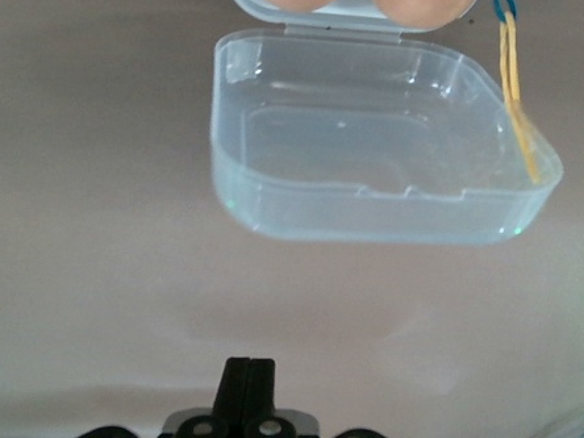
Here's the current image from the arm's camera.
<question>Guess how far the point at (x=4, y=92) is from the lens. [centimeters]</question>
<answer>24.9 centimeters</answer>
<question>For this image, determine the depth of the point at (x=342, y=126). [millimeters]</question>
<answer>215 millimeters</answer>
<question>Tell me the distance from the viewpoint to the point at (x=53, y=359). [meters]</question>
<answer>0.443 meters</answer>
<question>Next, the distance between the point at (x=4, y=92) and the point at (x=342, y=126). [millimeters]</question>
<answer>171 millimeters</answer>
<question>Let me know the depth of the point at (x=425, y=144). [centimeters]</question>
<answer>21.2 centimeters</answer>
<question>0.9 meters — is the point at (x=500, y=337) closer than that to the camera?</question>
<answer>yes</answer>
